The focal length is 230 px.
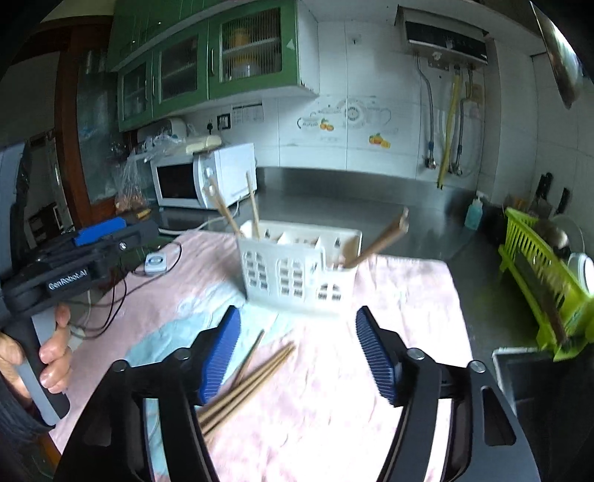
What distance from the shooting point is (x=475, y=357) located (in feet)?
0.931

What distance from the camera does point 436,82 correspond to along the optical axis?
640 mm

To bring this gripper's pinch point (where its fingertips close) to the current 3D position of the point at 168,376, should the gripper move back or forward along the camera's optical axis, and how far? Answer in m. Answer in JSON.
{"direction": "back", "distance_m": 0.066}

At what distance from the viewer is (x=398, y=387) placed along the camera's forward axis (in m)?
0.067

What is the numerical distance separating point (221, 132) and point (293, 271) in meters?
1.078

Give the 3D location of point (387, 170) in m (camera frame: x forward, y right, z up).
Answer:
(0.943, 0.416, 0.374)

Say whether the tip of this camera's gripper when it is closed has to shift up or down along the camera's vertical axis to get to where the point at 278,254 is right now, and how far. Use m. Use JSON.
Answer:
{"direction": "up", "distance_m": 0.033}

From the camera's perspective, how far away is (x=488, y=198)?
674 millimetres

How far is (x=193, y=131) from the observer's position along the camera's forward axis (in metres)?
0.995

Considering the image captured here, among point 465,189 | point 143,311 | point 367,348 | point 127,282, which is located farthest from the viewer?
point 465,189

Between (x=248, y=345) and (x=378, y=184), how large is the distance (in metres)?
0.903

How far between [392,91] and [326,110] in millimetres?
318

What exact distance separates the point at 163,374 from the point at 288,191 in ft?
3.671

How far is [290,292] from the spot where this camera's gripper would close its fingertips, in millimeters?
246

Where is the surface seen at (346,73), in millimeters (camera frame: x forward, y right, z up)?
(764, 223, 791)

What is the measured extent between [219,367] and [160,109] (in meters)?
1.160

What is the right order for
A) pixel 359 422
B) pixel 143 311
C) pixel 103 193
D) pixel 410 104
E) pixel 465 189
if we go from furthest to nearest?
pixel 103 193 > pixel 465 189 > pixel 410 104 > pixel 143 311 > pixel 359 422

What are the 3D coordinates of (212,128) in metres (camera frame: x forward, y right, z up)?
(1.078, -0.467, 0.689)

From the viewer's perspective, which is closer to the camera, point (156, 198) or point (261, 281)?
point (261, 281)

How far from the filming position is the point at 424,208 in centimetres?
94.0

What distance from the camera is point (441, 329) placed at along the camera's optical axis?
338 millimetres

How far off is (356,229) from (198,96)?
81.2 cm

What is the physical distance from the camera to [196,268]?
0.527 metres

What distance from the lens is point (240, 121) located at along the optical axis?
102.0 cm

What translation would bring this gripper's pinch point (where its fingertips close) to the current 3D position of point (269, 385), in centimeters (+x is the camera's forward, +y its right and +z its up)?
(14.9, -3.8, -14.9)

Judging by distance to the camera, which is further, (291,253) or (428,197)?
(428,197)

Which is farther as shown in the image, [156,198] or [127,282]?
[156,198]
